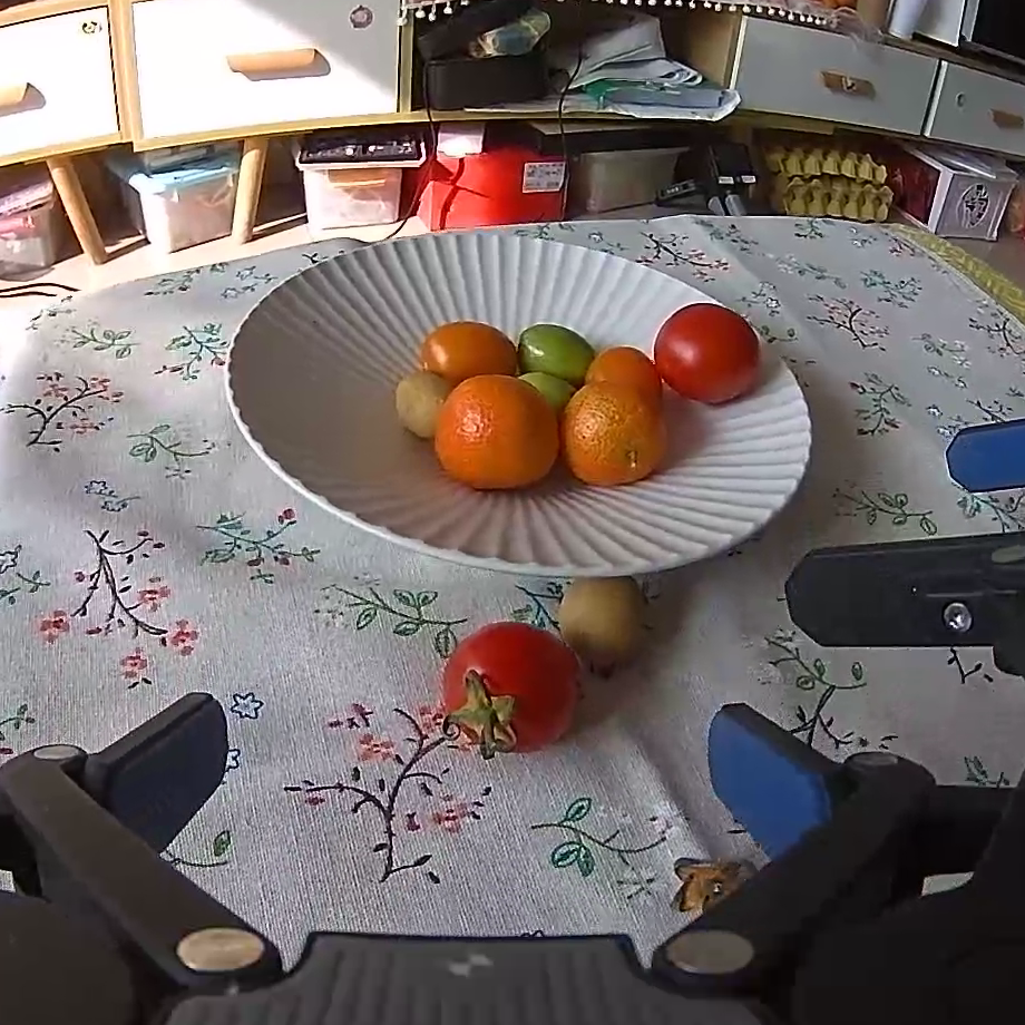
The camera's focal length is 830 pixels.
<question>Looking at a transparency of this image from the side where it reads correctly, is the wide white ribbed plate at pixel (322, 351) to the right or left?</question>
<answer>Left</answer>
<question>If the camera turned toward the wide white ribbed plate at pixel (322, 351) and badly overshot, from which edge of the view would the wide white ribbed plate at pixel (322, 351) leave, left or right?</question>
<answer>Right</answer>
